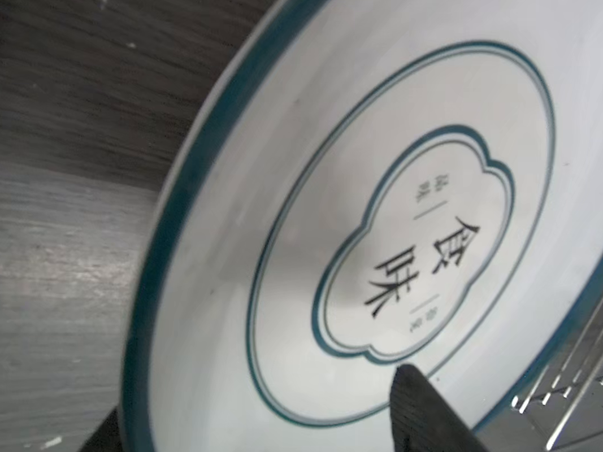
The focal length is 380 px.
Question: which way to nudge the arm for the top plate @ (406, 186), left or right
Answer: Confirmed: right.

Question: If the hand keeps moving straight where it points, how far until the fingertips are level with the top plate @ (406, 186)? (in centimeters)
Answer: Roughly 2.6 centimeters ahead of the tips.

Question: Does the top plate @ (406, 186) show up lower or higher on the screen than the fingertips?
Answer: In the photo, the top plate @ (406, 186) appears higher than the fingertips.

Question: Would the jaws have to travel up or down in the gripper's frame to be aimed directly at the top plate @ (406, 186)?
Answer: Shift up.

